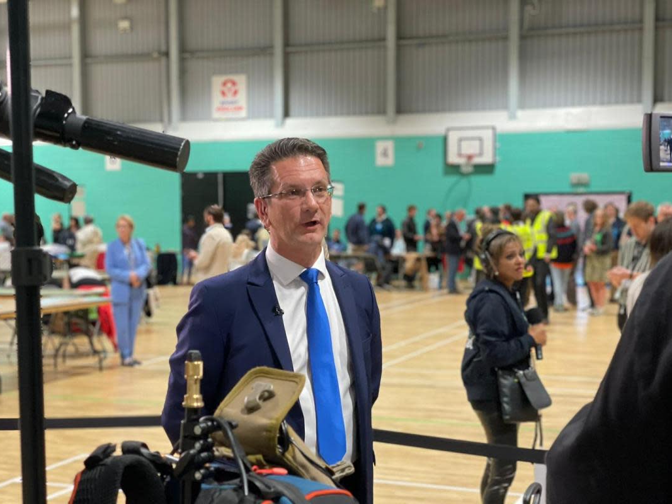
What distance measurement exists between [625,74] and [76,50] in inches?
562

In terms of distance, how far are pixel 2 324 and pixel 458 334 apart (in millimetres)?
8175

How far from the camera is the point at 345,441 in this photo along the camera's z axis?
2188 millimetres

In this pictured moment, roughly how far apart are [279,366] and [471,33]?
20113 mm

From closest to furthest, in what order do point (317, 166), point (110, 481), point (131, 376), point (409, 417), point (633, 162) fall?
1. point (110, 481)
2. point (317, 166)
3. point (409, 417)
4. point (131, 376)
5. point (633, 162)

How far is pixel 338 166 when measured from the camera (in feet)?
73.5

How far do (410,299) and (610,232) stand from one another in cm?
465

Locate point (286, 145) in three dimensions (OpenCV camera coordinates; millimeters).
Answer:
(-127, -275, 2270)

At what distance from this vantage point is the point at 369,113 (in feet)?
72.7

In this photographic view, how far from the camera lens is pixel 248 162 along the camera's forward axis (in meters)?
23.0

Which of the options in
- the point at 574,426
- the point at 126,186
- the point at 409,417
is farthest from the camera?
the point at 126,186

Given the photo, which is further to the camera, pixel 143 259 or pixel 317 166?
pixel 143 259

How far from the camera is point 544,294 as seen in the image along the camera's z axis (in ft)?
42.9

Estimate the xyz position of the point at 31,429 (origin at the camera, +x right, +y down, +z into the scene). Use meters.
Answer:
(-0.42, 0.24, 1.20)

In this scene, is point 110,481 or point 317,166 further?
point 317,166

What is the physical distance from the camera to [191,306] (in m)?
2.25

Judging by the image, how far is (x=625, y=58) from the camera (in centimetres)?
2009

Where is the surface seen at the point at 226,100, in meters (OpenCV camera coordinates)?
(-2.90, -4.00, 23.25)

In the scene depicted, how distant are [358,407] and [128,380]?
742cm

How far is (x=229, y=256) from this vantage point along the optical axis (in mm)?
9255

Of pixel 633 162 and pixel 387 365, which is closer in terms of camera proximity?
pixel 387 365

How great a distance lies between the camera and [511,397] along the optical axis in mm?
4019

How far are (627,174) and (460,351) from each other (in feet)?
35.3
